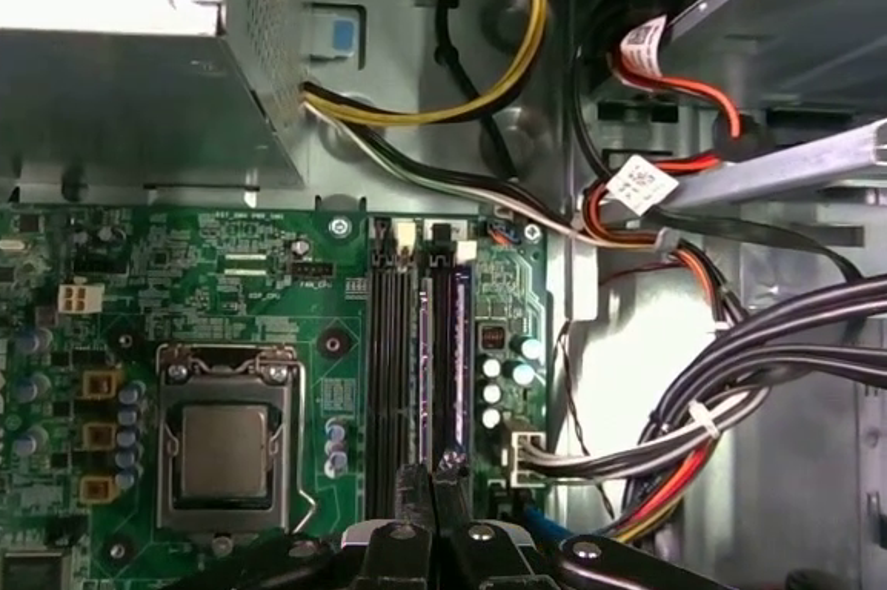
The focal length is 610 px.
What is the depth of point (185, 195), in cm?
22.9
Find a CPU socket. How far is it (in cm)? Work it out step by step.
Location: (232, 404)
Opposite edges: (230, 346), (230, 533)
Apparent span = 533 - 346 = 187 px
Physical span: about 6.6 cm
Depth = focal length * physical span / apparent span = 610 * 6.6 / 187 = 21.5 cm
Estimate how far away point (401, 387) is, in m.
0.222
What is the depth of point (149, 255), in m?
0.223
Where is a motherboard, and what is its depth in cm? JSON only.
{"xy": [151, 389], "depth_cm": 21.9}
